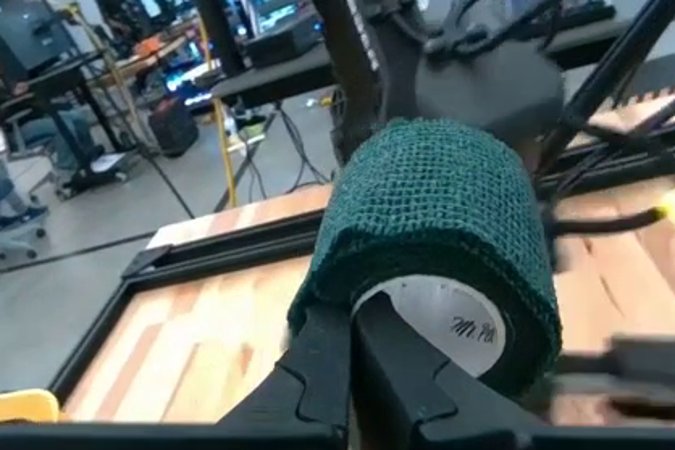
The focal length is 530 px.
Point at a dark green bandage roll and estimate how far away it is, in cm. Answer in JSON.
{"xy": [433, 212], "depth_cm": 10.0}
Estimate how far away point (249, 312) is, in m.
0.606
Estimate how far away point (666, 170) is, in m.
0.546
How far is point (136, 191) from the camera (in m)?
4.286
